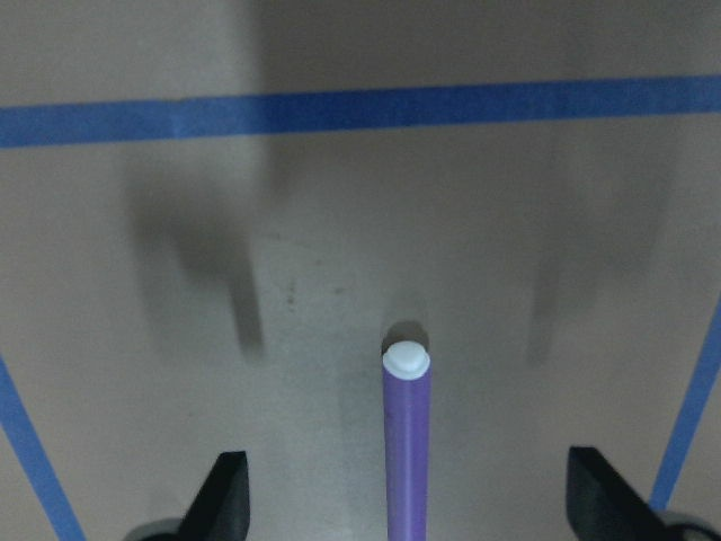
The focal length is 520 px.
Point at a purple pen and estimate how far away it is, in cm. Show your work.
Pixel: (407, 361)
Edge pixels: (385, 441), (428, 441)
Span in the image = 428 − 385 = 43 px
Real span ≈ 1.5 cm
Depth = focal length × real span ÷ span in the image = 520 × 1.5 ÷ 43 = 18.1 cm
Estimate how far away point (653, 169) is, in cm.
14.9
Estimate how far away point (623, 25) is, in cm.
12.9
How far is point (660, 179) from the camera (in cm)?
15.1
